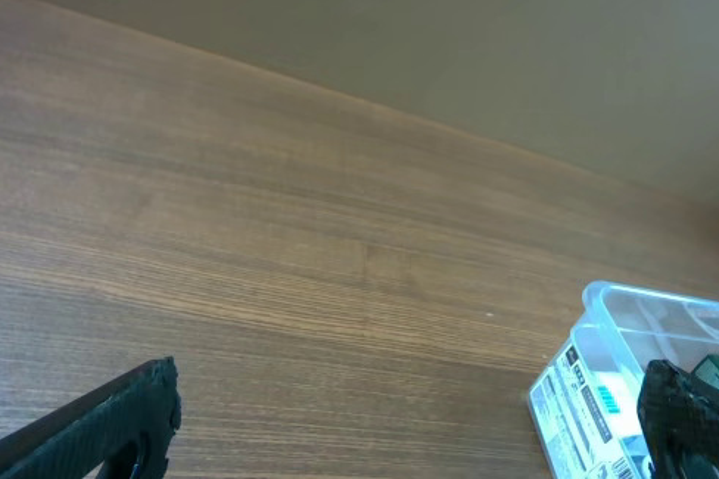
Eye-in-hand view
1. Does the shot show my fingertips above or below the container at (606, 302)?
below
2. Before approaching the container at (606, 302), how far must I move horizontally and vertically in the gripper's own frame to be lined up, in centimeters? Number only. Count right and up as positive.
11.3, -9.7
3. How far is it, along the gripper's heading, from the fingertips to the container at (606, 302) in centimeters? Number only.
15.8
